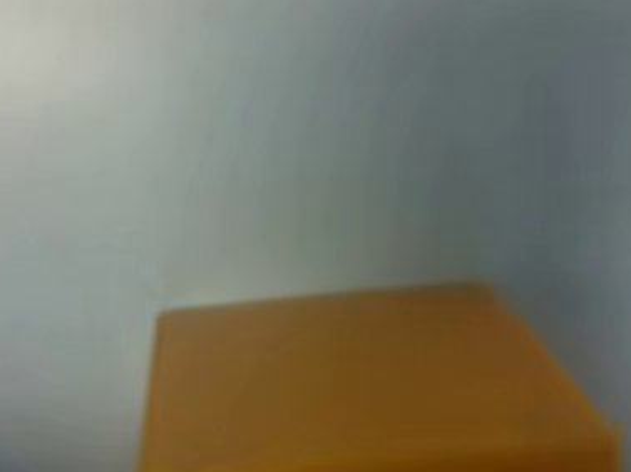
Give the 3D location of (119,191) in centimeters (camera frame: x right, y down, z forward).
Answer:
(-2.6, -0.6, 13.4)

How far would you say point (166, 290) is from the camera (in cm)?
13.8

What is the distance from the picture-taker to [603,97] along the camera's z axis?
0.14 meters

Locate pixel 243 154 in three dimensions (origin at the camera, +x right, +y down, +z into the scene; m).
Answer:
(-0.010, -0.011, 0.135)

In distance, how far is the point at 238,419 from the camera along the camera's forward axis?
102 mm

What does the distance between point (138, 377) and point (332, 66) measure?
5.1 cm

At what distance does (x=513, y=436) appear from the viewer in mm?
96

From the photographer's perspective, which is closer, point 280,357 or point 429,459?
point 429,459

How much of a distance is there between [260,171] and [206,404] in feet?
0.13

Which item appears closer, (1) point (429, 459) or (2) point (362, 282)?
(1) point (429, 459)

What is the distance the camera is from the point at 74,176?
132 mm

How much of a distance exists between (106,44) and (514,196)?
5.9cm

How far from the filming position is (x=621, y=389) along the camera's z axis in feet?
0.51

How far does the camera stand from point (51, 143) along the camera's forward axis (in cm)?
13.1

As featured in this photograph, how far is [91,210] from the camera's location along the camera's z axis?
134 millimetres

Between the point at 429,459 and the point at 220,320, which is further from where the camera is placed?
the point at 220,320

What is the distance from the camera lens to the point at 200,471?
9.2 centimetres

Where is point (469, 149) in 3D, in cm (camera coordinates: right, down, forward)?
(2.1, -1.2, 14.0)

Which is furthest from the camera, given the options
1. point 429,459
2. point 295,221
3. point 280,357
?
point 295,221

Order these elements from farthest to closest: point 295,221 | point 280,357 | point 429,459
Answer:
point 295,221 → point 280,357 → point 429,459

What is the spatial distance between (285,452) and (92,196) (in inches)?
2.12
